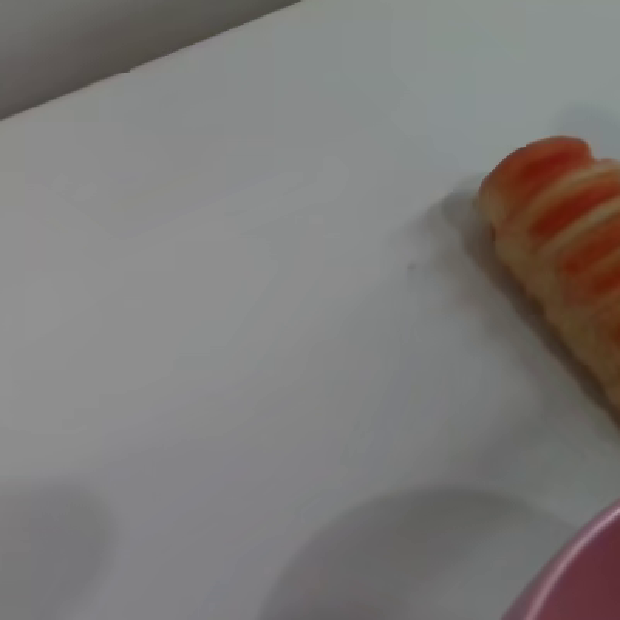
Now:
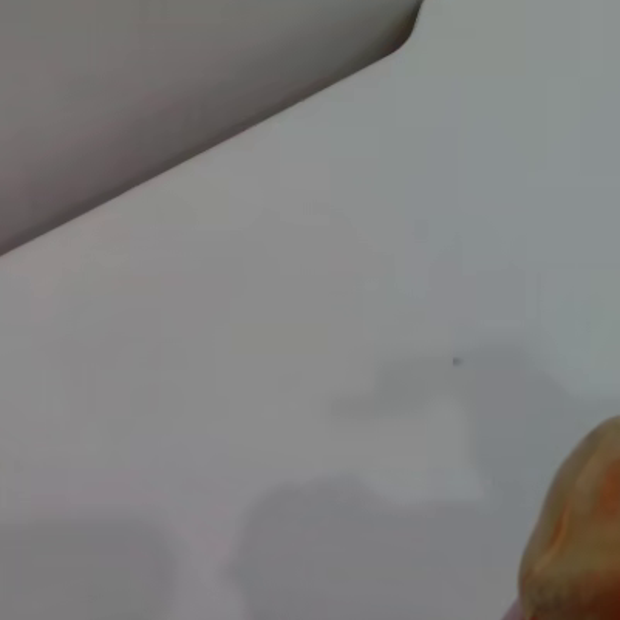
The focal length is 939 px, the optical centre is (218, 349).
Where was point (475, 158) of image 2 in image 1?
[438, 81]
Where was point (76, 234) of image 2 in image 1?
[40, 121]
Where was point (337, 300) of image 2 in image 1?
[298, 205]
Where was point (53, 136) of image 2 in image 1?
[20, 20]
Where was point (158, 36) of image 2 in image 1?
out of view
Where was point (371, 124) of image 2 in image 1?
[339, 41]
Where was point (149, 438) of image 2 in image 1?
[106, 321]
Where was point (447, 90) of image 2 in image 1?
[414, 15]
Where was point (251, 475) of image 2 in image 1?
[206, 362]
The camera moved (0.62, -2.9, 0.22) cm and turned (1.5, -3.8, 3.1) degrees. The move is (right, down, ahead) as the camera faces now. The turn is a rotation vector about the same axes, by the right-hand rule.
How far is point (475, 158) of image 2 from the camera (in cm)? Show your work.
Match in image 1: (438, 81)
Lens distortion: small
Without the rotation = (438, 81) rotated by (-1.5, 3.8, -3.1) degrees = (488, 90)
Shift in y = 90 - 158 = -68 px
Pixels from centre = 90 - 349 = -259 px
Depth = (focal length × move down - pixels from centre × move ahead) / shift = (939 × (-2.9) - (-259) × 0.22) / (-68) = (-2723.1 - (-56.98)) / (-68) = -2666.12 / (-68) = 39.2 cm
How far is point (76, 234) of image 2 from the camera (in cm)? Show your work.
Match in image 1: (40, 121)
Lens distortion: small
Without the rotation = (40, 121) rotated by (-1.5, 3.8, -3.1) degrees = (93, 157)
Shift in y = 157 - 234 = -77 px
Pixels from centre = 157 - 349 = -192 px
Depth = (focal length × move down - pixels from centre × move ahead) / shift = (939 × (-2.9) - (-192) × 0.22) / (-77) = (-2723.1 - (-42.24)) / (-77) = -2680.86 / (-77) = 34.8 cm
